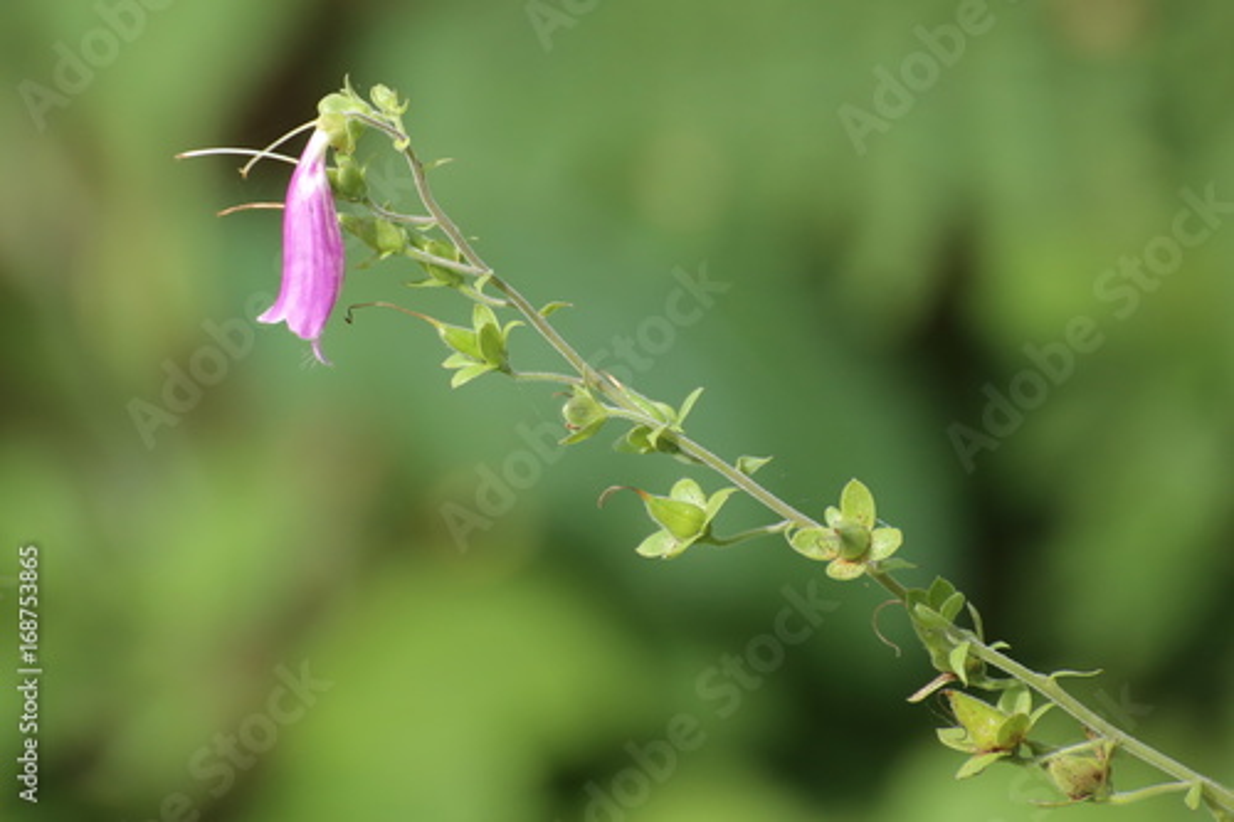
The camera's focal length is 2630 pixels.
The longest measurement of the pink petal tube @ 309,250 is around 4.3 cm.
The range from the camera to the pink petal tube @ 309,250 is 50.8 cm.
